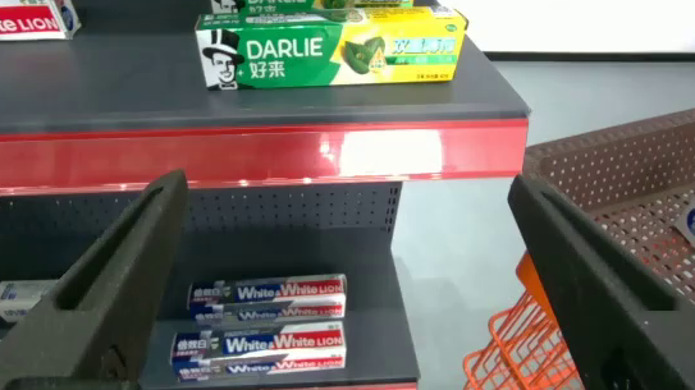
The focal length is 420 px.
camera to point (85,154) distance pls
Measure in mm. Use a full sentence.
Relative to the camera, point (85,154) sits at a depth of 283 mm.
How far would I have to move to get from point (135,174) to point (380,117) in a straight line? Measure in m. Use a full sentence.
Point (135,174) and point (380,117) sit about 0.182 m from each other.
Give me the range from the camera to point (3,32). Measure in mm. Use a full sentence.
In camera coordinates, point (3,32) has a depth of 367 mm.
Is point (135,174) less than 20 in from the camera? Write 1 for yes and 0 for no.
1
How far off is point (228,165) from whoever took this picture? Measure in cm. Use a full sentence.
Along the camera's viewing axis, point (228,165) is 30.6 cm out.
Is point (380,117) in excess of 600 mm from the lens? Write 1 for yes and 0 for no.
0
